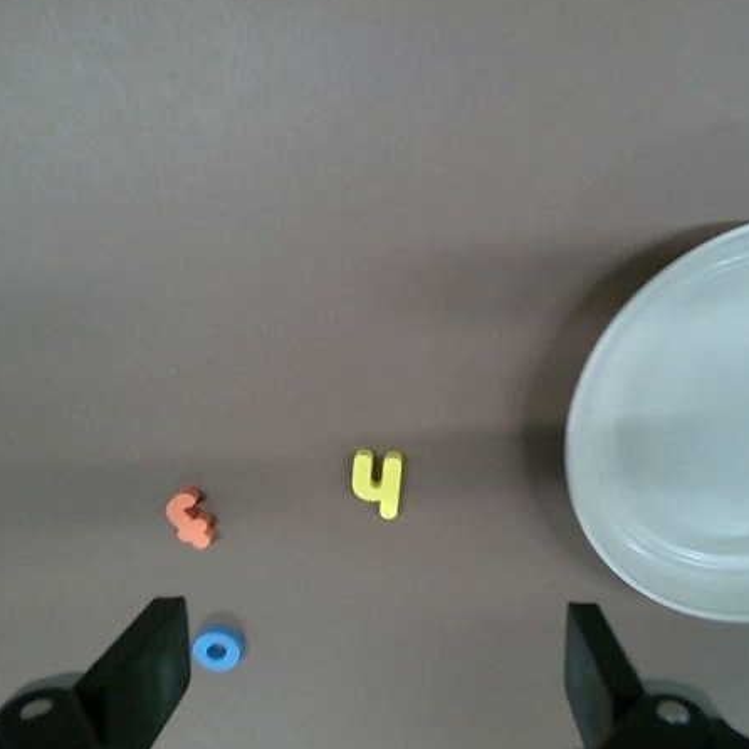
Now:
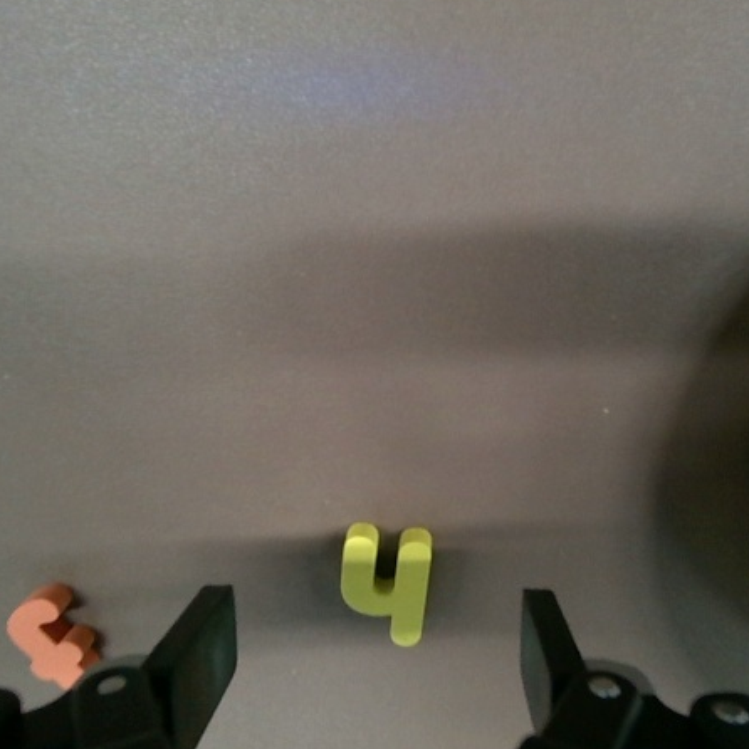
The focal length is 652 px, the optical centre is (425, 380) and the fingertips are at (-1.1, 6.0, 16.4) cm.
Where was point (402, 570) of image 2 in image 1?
[386, 474]
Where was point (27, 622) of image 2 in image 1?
[177, 507]
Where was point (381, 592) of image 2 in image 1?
[374, 486]
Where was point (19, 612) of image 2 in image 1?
[172, 501]
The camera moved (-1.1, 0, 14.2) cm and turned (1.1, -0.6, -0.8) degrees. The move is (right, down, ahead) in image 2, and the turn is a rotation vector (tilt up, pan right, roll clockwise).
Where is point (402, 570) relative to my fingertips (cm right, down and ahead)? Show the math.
Same point in image 1: (386, 474)
Lens distortion: small
Without the rotation = (386, 474) rotated by (-1.1, 0.6, 0.8) degrees = (391, 486)
Disparity in y = 486 - 570 = -84 px
Pixels from centre = 486 - 380 = 106 px
Depth = (focal length · move down - pixels from centre · move ahead) / disparity = (652 · 0 - 106 · 14.2) / (-84) = (0 - 1505.2) / (-84) = -1505.2 / (-84) = 17.9 cm
Right of the camera = (x - centre x) · depth / focal length = (402 - 425) · 17.9 / 652 = -0.6 cm
Down from the camera = (y - centre y) · depth / focal length = (570 - 380) · 17.9 / 652 = 5.2 cm
Offset = (right, down, depth) - fingertips = (-0.6, 5.2, 17.9) - (-1.1, 6.0, 16.4) = (0.5, -0.8, 1.5) cm
Between the fingers? no
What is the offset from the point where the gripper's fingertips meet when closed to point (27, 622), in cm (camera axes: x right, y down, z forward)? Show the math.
Same point in image 1: (177, 507)
Lens distortion: small
Without the rotation = (177, 507) rotated by (-1.1, 0.6, 0.8) degrees = (182, 516)
Disparity in x = 182 - 27 = 155 px
Pixels from centre = 182 - 425 = -243 px
Depth = (focal length · move right - pixels from centre · move ahead) / disparity = (652 · (-1.1) - (-243) · 14.2) / 155 = (-717.2 - (-3450.6)) / 155 = 2733.4 / 155 = 17.6 cm
Right of the camera ≈ -10.9 cm
Down from the camera ≈ 6.6 cm
Offset = (right, down, depth) - fingertips = (-10.9, 6.6, 17.6) - (-1.1, 6.0, 16.4) = (-9.8, 0.6, 1.2) cm
Between the fingers? no
